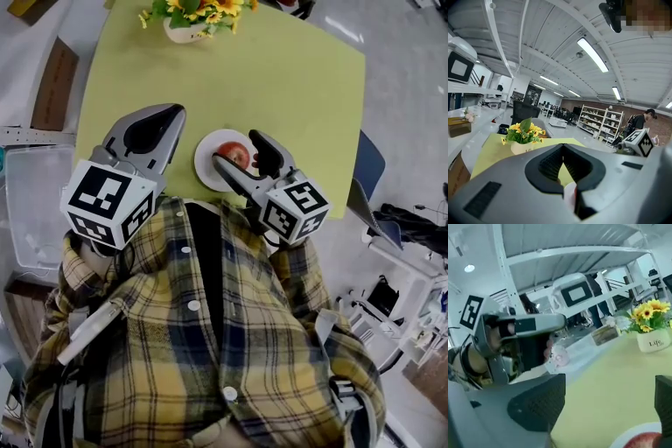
Tell which is farther away: the flower pot @ (653, 339) or the spot at (655, 311). The flower pot @ (653, 339).
From where the camera stands, is the spot at (655, 295) or the spot at (649, 396) closer? The spot at (649, 396).
I'm trying to figure out if the spot at (624, 377) or the spot at (632, 411) is closer to the camera. Which? The spot at (632, 411).
Work out how far the spot at (605, 329) is from the camera's viewpoint. Approx. 846 millimetres.
